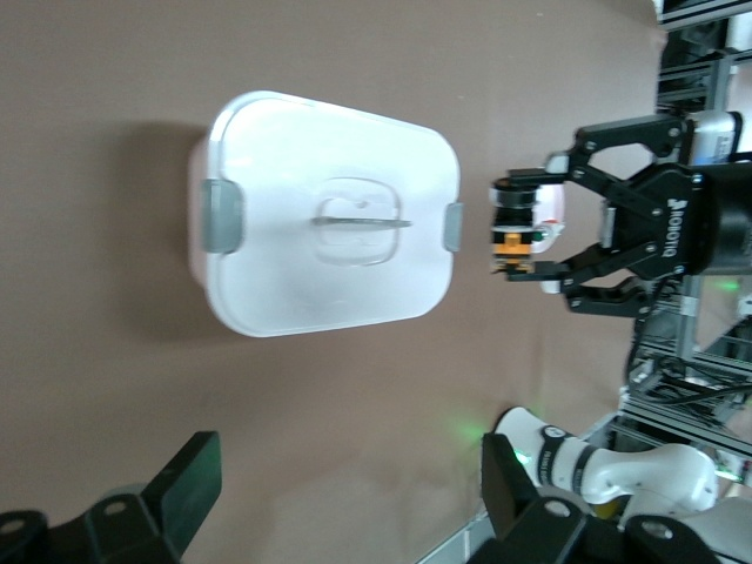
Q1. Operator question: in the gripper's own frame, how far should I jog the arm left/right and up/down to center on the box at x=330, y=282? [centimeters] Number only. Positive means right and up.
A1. -4.4, 3.8

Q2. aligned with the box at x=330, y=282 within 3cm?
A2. nope

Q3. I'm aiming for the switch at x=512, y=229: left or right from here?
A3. right

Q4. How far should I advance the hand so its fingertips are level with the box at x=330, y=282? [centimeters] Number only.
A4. 33.9

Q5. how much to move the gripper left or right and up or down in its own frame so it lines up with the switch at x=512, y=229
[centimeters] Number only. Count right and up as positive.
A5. 11.2, 9.0

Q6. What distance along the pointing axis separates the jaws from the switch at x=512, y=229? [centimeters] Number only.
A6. 19.4

